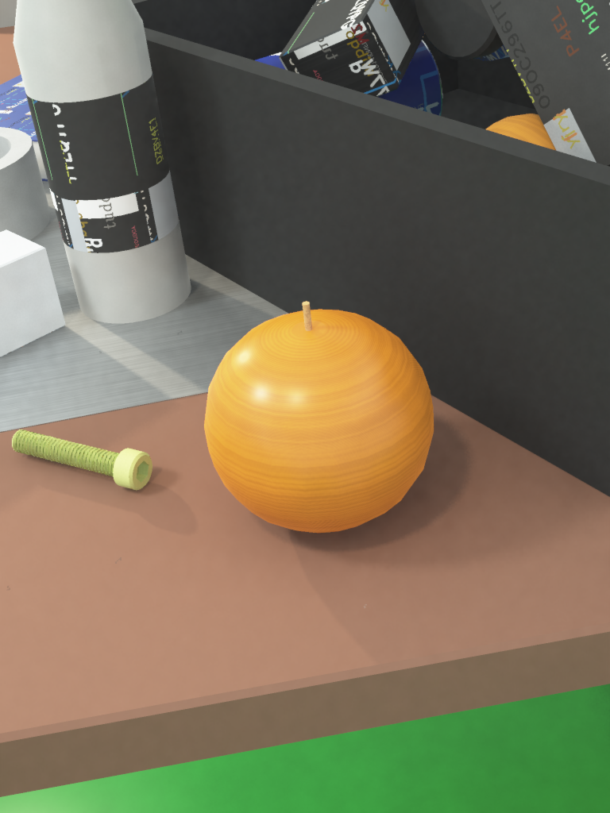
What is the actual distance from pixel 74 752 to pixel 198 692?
44 mm

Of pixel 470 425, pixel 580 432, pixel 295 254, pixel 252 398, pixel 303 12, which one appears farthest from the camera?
pixel 303 12

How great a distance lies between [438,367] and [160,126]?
0.608ft

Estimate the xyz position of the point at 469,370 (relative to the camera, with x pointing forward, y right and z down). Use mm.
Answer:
(424, 67, -15)

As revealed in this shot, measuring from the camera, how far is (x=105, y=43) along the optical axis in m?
0.460

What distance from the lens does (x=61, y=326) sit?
53.6 centimetres

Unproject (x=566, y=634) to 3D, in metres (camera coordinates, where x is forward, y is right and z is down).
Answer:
(0.335, 0.084, 0.073)

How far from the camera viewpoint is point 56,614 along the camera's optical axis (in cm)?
36.5

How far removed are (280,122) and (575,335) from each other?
173 millimetres

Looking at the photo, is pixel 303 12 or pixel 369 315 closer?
pixel 369 315

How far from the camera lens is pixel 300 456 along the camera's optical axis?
0.341m

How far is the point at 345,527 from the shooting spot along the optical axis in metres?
0.365

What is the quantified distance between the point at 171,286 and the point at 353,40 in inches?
5.92

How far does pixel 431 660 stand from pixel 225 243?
285 mm

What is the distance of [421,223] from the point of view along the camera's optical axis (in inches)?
16.11

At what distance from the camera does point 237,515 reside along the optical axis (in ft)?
1.311

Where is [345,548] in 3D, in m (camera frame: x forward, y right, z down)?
(0.378, 0.015, 0.051)

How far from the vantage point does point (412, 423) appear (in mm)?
353

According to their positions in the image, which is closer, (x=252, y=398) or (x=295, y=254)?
(x=252, y=398)

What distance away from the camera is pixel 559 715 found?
119.8 centimetres

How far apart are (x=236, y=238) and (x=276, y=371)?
0.679 feet

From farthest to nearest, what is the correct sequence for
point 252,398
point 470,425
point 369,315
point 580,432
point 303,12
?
point 303,12 → point 369,315 → point 470,425 → point 580,432 → point 252,398
